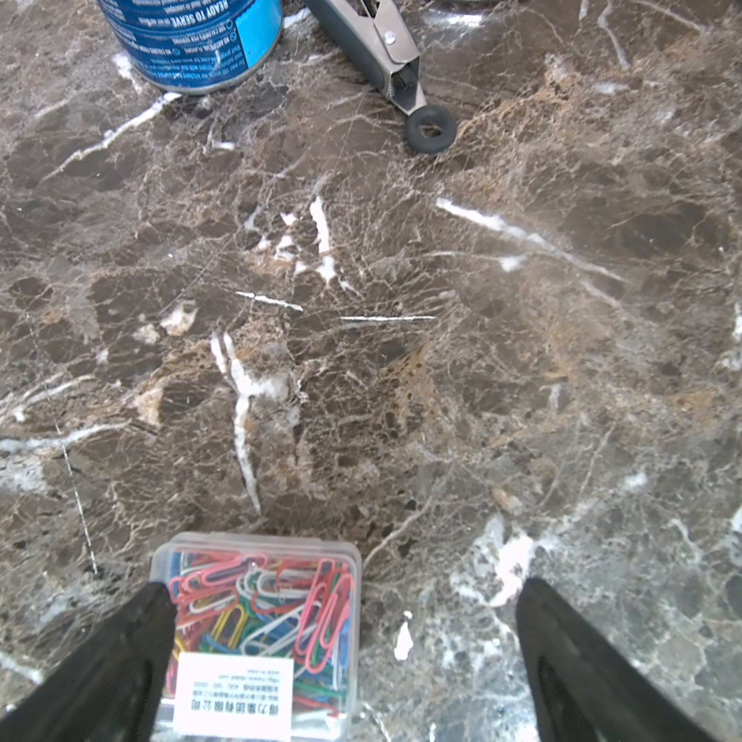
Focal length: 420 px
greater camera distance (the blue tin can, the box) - the blue tin can
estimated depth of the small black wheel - 193mm
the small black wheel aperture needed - 23mm
